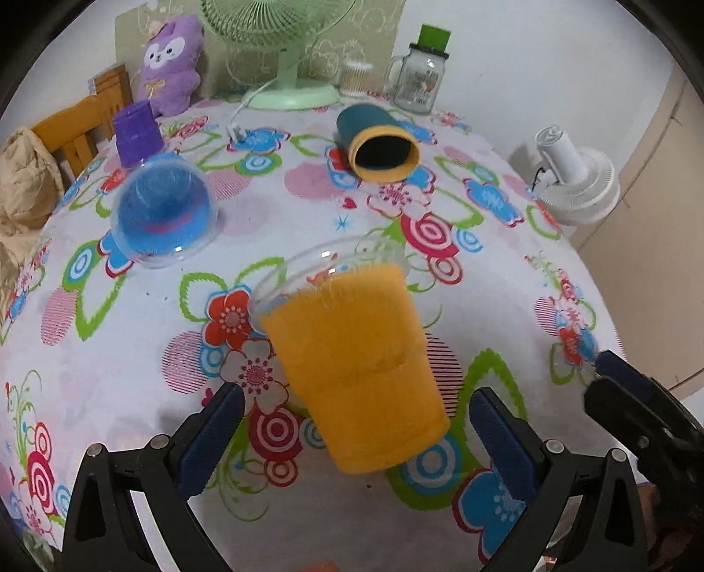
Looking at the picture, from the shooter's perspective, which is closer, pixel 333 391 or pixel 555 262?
pixel 333 391

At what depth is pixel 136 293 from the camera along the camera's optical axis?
146mm

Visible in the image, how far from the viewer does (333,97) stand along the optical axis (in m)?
0.36

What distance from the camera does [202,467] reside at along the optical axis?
2.63 inches

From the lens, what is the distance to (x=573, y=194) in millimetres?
487

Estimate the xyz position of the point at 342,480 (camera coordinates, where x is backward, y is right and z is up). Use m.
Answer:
(-0.115, -0.006, -0.087)

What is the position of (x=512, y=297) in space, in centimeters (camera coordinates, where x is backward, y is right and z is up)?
(-19.5, 12.9, 0.8)

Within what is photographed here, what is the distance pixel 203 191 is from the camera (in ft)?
0.50

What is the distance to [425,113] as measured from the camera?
391 millimetres

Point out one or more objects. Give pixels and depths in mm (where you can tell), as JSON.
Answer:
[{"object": "orange cup", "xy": [357, 365], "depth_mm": 90}, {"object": "jar", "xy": [418, 79], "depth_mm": 334}, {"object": "blue cup", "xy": [165, 216], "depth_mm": 175}, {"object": "purple cup", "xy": [134, 132]}, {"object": "flowered tablecloth", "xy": [110, 352]}, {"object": "green fan", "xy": [286, 53]}]

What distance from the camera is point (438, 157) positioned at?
300 millimetres

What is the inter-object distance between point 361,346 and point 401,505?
9.4 cm

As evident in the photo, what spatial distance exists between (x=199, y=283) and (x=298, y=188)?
0.12 meters

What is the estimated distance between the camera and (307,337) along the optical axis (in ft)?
0.30

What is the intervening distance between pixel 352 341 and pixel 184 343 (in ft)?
0.36

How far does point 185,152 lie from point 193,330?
251mm

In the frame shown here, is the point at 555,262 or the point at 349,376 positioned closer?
the point at 349,376

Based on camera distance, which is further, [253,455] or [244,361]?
[244,361]
